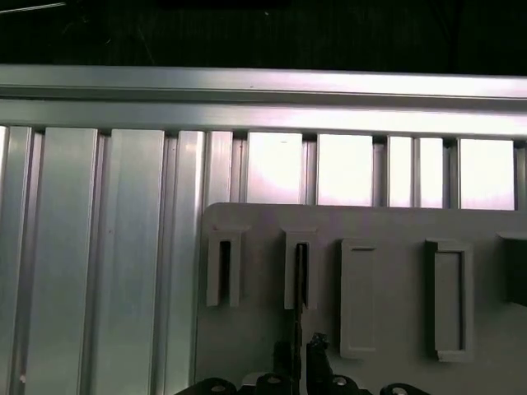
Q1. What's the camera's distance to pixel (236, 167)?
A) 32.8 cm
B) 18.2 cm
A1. B

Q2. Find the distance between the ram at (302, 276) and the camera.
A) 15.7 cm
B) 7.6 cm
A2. A

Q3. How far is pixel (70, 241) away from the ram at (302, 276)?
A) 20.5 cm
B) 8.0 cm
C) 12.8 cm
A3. C

